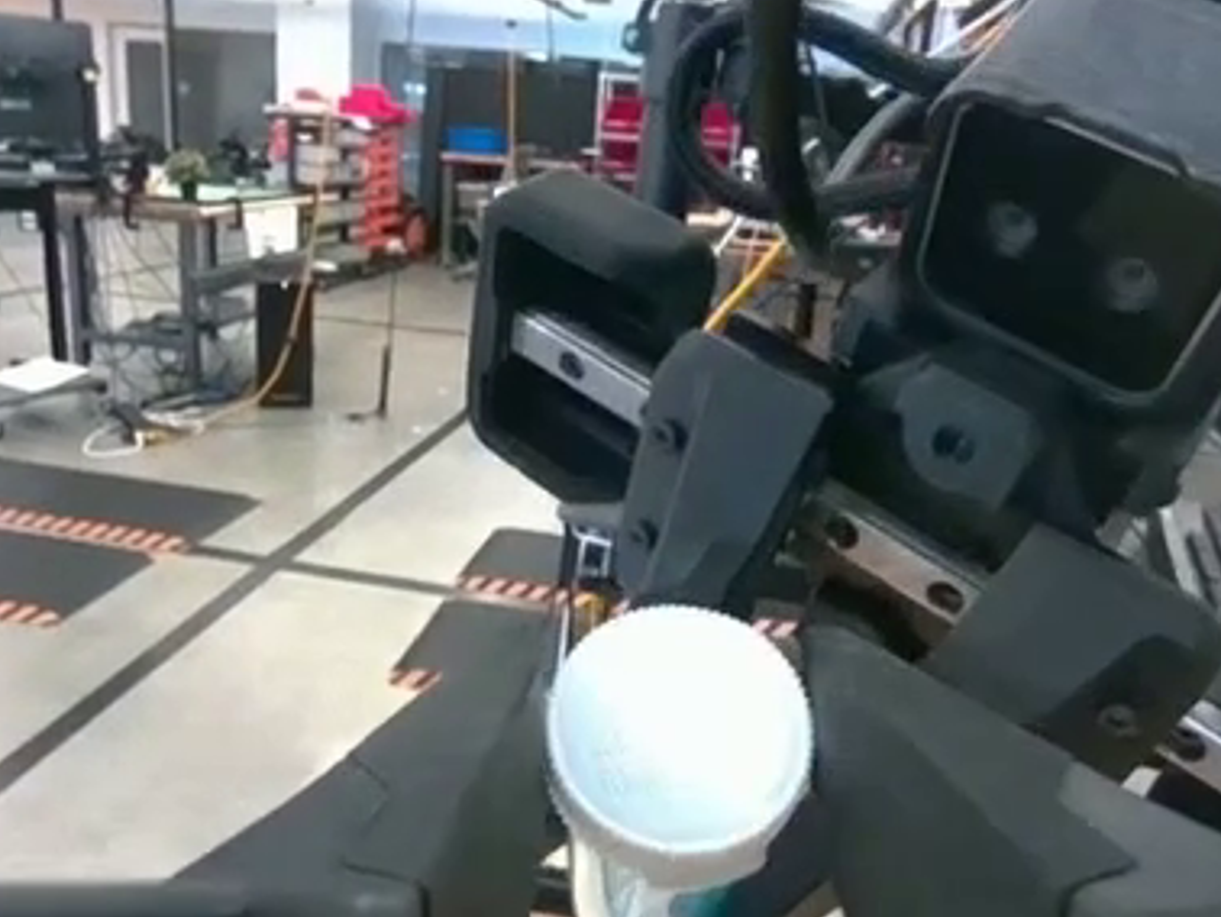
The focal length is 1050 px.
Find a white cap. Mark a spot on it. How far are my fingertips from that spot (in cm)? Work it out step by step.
Where the fingertips would meet: pixel (678, 670), depth ≈ 11.0 cm
White cap: pixel (683, 737), depth ≈ 10.1 cm
Ahead = object depth - fingertip depth = 10.1 - 11.0 = -0.9 cm
Right of the fingertips ≈ 0.0 cm
Down from the fingertips ≈ 0.5 cm
Total distance = √(ahead² + right² + down²) = √((-0.9)² + 0.0² + 0.5²) = 1.0 cm
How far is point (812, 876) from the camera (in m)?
0.124
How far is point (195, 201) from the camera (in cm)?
430.2
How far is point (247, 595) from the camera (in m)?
2.822
